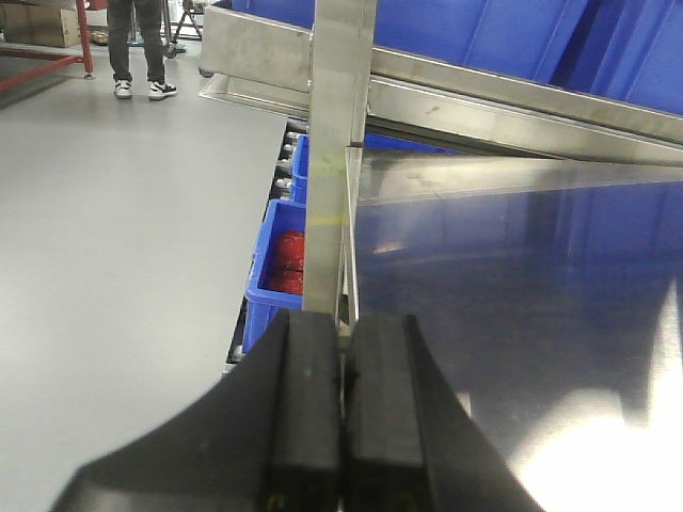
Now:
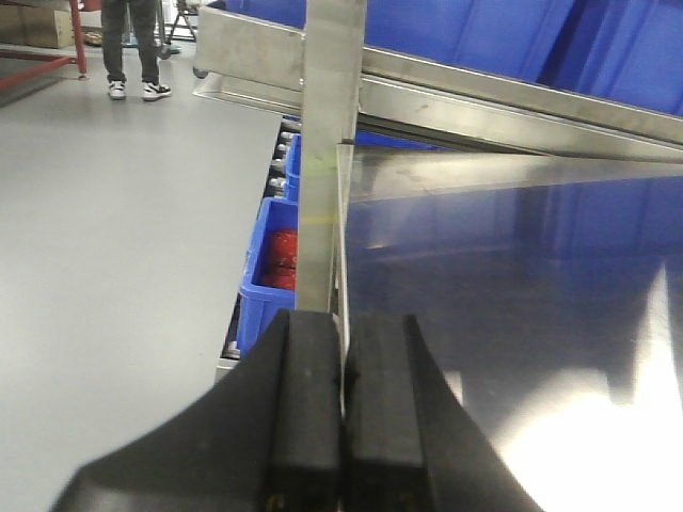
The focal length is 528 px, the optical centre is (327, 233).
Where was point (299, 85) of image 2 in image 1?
[306, 87]
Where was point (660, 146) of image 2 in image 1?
[676, 150]
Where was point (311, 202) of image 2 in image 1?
[318, 204]
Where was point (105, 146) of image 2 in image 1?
[110, 146]
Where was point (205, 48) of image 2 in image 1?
[211, 48]
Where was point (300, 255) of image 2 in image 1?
[307, 258]
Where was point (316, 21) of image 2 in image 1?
[324, 21]
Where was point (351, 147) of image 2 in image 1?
[360, 150]
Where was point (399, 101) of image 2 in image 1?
[409, 103]
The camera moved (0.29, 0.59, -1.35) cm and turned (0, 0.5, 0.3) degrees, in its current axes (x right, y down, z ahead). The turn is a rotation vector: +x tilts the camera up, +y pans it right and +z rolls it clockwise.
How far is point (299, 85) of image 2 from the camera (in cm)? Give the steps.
In image 1: (306, 87)
Lens distortion: small
Corrected for the turn = (306, 87) rotated by (0, -0.5, -0.3) degrees = (301, 87)
Parallax in x = 301 - 299 = 2 px, too small to triangulate
Estimated depth: about 63.1 cm
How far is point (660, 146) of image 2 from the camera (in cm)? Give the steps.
In image 1: (676, 150)
Lens distortion: small
Corrected for the turn = (676, 150) rotated by (0, -0.5, -0.3) degrees = (669, 149)
Parallax in x = 669 - 660 = 9 px, too small to triangulate
Estimated depth: about 65.2 cm
